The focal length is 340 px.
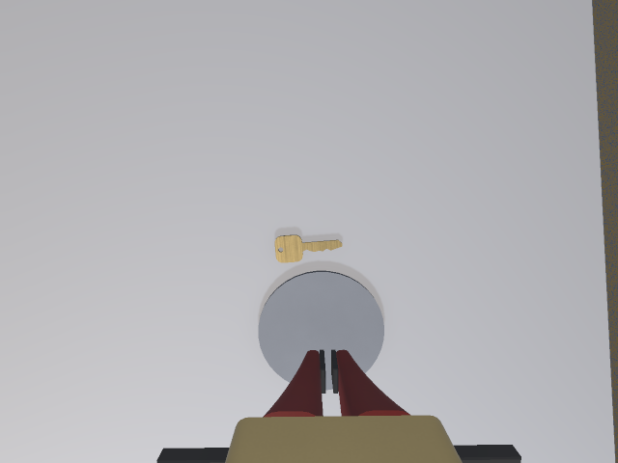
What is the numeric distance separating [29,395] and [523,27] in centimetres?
49.5

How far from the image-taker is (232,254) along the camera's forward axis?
27.5 centimetres

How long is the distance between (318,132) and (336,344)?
0.172 meters

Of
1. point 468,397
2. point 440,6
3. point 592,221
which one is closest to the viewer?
point 440,6

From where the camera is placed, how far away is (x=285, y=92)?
25.5 centimetres

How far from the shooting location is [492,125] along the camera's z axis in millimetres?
261

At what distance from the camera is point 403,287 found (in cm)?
28.1

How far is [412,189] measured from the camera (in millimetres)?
268

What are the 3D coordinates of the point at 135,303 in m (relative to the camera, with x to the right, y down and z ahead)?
(-0.143, 0.059, 0.282)

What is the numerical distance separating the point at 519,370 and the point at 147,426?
32.8 centimetres

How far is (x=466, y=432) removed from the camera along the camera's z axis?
0.304 metres

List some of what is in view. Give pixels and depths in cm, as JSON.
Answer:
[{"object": "coaster", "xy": [320, 322], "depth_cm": 28.1}, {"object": "key", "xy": [297, 247], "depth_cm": 27.2}]

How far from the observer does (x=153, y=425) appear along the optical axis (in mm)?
300

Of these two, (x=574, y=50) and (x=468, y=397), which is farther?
(x=468, y=397)

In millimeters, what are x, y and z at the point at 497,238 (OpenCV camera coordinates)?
(152, 6, 275)

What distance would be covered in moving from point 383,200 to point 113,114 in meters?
0.216

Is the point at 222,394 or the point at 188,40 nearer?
the point at 188,40

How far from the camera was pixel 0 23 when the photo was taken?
246mm
